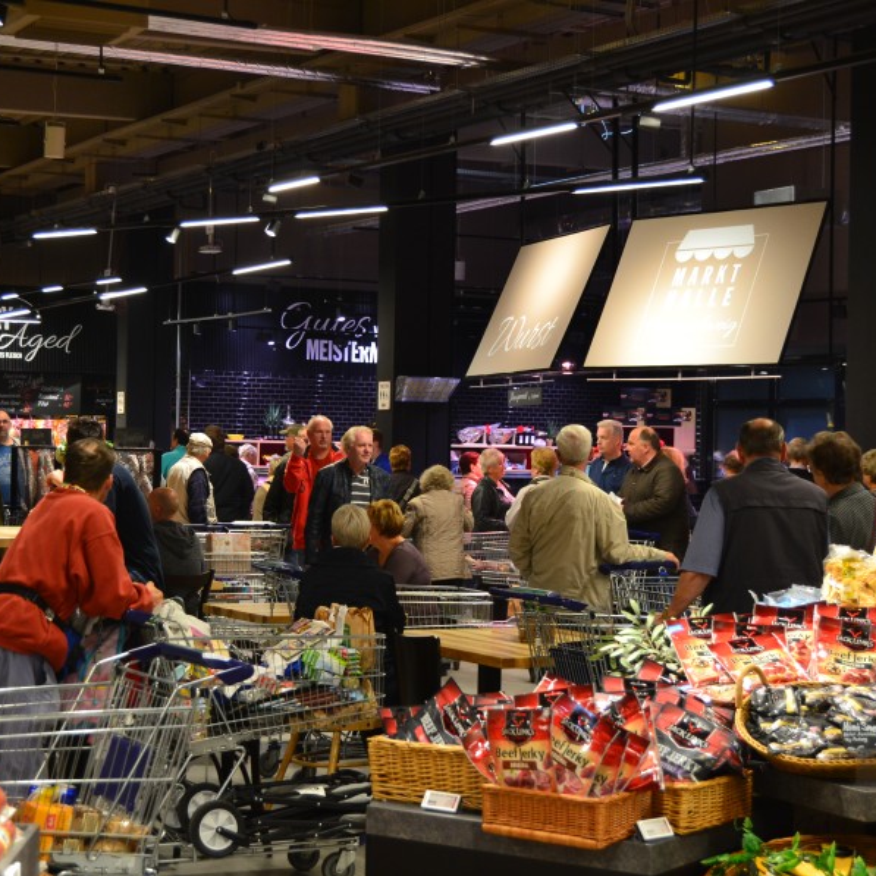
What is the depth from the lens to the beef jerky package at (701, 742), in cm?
359.6
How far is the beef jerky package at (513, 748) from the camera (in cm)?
352.9
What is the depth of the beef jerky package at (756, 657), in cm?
396.7
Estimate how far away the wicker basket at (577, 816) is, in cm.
345.3
